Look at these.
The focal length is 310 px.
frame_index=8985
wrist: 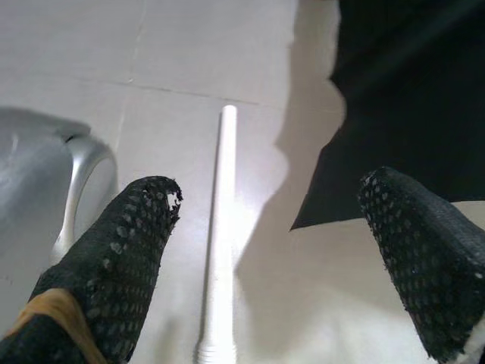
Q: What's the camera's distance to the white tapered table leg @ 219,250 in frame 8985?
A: roughly 0.477 m
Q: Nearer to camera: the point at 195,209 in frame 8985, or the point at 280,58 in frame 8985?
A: the point at 195,209 in frame 8985
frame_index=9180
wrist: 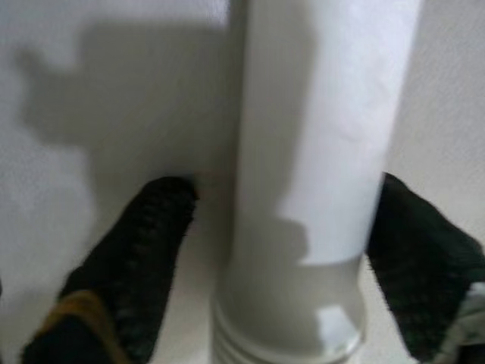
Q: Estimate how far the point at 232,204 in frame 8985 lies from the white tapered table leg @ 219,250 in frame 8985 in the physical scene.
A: roughly 0.076 m
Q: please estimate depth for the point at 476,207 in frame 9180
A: roughly 0.118 m
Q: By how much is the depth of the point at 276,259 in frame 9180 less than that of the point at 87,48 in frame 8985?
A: 0.482 m
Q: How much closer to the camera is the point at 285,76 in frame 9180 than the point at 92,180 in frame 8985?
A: 0.139 m
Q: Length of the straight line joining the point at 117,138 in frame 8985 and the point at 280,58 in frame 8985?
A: roughly 0.362 m
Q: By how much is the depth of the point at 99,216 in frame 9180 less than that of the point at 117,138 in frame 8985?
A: 0.417 m
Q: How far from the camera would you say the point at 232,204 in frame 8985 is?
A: roughly 0.503 m
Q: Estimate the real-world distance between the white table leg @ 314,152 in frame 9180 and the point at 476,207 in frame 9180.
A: roughly 0.094 m
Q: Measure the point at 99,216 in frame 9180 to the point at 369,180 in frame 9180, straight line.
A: roughly 0.082 m
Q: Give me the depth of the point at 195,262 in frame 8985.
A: roughly 0.482 m
